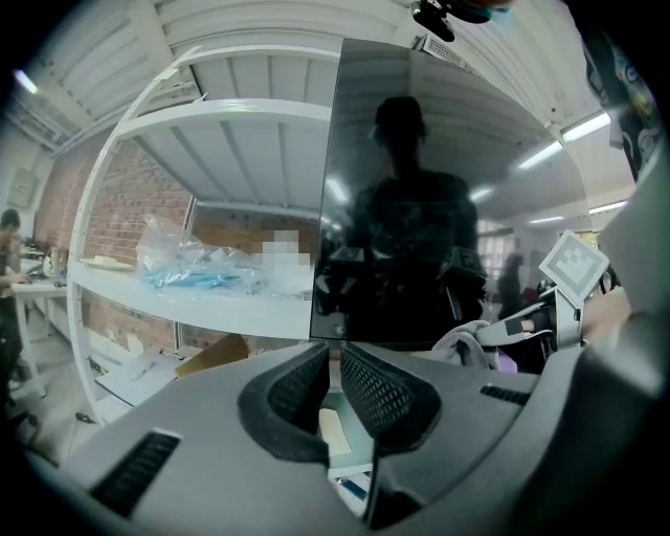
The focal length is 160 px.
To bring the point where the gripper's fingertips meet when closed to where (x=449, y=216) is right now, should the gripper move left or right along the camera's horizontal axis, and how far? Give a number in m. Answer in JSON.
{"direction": "right", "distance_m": 0.161}

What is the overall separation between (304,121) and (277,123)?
3.59 inches

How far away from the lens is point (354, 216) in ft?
0.643

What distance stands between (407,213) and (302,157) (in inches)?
16.62

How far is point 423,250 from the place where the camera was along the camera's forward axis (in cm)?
19.6

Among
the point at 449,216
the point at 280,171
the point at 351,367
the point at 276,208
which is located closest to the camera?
the point at 351,367

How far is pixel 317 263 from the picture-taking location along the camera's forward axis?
19.5cm

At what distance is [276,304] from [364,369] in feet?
0.624

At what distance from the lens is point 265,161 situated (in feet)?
1.532

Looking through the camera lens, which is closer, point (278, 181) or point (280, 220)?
point (278, 181)

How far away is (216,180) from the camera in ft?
1.842

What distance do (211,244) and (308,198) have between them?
646mm

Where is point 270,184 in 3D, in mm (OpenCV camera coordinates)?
(-276, -353, 621)

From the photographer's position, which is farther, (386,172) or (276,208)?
(276,208)

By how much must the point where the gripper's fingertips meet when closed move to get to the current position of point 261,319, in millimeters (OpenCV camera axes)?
(-118, 29, 110)

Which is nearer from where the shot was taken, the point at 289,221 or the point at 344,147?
the point at 344,147

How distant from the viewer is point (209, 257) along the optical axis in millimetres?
292

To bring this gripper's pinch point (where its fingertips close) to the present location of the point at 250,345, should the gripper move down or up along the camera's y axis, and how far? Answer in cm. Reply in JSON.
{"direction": "down", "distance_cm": 28.8}

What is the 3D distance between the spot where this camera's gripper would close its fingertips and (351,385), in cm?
3.5

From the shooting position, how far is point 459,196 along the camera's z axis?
0.195m

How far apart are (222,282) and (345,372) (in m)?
0.261

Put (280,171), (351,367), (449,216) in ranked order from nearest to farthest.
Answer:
(351,367), (449,216), (280,171)

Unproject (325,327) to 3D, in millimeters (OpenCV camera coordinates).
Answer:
(-11, 80, 196)

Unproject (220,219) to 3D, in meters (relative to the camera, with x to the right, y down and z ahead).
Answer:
(-0.689, -0.281, 0.821)

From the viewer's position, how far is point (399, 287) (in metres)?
0.197

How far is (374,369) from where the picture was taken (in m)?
0.073

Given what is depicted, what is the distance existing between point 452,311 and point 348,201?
0.220m
